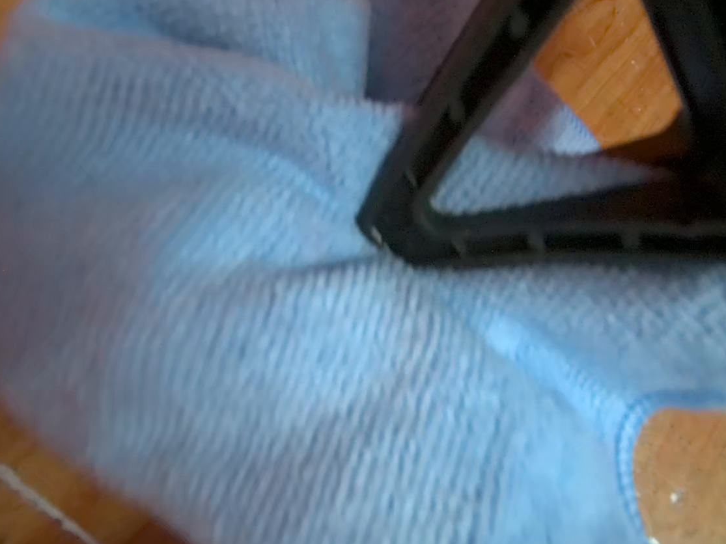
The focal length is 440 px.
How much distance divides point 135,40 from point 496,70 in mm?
68

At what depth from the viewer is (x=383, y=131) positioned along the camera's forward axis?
0.276ft

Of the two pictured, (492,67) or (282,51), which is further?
(282,51)

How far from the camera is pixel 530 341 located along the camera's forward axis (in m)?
0.089

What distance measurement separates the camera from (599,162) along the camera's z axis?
0.266 feet

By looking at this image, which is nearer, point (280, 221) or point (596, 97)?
point (280, 221)

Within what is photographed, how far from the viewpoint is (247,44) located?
0.092 metres

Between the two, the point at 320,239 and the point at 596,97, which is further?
the point at 596,97

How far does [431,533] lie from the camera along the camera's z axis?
6.6 centimetres

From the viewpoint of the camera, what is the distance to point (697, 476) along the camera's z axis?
0.391ft

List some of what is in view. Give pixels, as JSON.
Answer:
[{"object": "light blue cloth", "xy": [282, 351]}]

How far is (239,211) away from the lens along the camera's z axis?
77mm

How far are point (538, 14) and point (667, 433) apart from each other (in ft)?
0.376

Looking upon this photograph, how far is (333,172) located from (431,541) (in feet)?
0.202

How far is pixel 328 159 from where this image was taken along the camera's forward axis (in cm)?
8.3

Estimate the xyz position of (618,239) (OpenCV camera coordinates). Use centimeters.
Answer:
(4.4, -0.5, 7.4)

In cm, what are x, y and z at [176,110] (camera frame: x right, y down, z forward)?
(-3.4, -2.8, 8.2)
